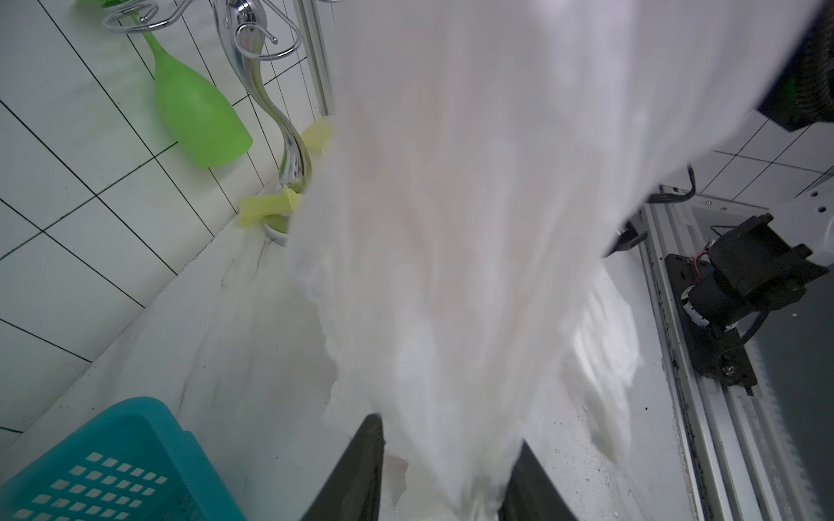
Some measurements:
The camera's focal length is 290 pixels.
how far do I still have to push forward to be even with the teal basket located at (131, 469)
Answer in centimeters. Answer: ~8.5 centimeters
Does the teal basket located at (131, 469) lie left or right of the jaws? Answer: left
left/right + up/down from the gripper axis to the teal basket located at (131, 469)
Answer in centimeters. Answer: left 25.6 centimeters and down 17.2 centimeters
